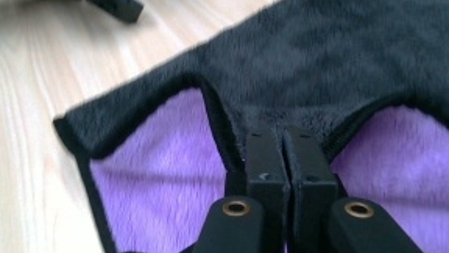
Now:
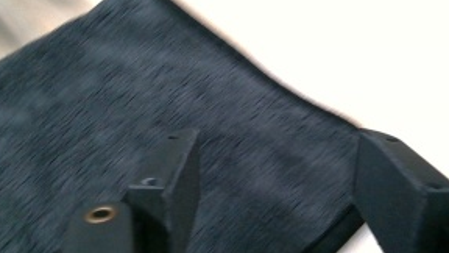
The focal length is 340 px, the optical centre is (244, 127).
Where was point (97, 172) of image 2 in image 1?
[434, 57]
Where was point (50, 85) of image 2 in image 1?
out of view
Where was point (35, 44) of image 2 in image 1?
out of view
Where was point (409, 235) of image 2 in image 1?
on the gripper
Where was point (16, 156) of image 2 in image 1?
[356, 45]
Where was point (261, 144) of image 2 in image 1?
out of view
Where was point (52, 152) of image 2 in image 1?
[386, 43]
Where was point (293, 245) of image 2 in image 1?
out of view
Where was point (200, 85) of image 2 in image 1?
out of view
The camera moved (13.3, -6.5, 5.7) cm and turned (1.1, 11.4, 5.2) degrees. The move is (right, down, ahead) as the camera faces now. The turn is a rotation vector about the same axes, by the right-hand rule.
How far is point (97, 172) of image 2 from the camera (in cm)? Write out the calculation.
Match in image 1: (434, 57)
Lens distortion: small
Corrected for the turn = (434, 57) rotated by (-1.1, -11.4, -5.2) degrees = (347, 57)
Parallax in x = 347 - 97 = 250 px
Pixels from centre = 347 - 244 = 103 px
Depth = (focal length · move right - pixels from centre · move ahead) / parallax = (340 · 13.3 - 103 · 5.7) / 250 = (4522 - 587.1) / 250 = 3934.9 / 250 = 15.7 cm
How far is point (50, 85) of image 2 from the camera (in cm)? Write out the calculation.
Match in image 1: out of view, so can't triangulate
Depth by eye ≈ 18.5 cm
